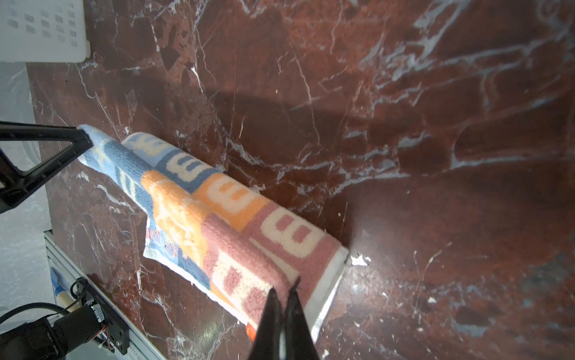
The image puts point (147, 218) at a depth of 29.7 centimeters.
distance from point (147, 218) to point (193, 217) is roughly 22.9 centimeters
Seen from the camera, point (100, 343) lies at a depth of 47.1 centimeters.
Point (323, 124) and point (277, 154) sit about 4.7 centimeters from each other.
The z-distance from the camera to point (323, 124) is 15.7 centimeters.
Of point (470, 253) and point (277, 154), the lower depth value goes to point (470, 253).
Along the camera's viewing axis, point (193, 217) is 12.1 centimeters out.
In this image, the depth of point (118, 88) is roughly 27.8 centimeters.
